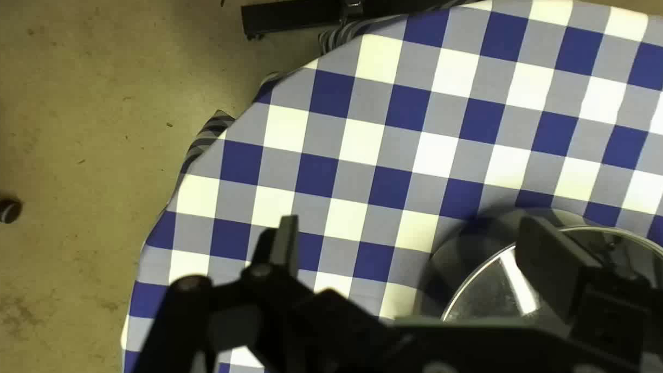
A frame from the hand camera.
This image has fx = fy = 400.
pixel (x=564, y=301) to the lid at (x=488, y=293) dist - 33.4 cm
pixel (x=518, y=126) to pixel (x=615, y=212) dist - 15.3 cm
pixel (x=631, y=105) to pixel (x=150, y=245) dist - 54.4 cm
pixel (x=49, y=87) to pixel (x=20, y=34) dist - 16.0 cm
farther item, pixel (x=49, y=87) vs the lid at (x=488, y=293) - Pixel (x=49, y=87)
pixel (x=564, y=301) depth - 13.1 cm
